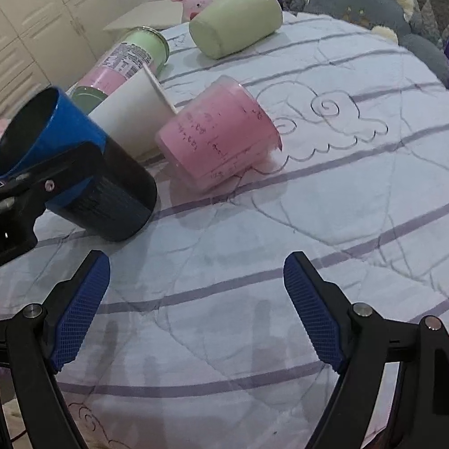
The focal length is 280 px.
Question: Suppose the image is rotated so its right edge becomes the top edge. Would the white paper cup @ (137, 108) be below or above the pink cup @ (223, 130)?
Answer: below

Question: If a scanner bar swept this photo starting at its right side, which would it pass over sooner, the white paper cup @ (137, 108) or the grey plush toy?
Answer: the grey plush toy

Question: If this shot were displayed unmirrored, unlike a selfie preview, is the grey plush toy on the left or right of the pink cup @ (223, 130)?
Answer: right

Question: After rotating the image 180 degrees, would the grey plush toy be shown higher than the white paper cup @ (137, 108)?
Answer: no

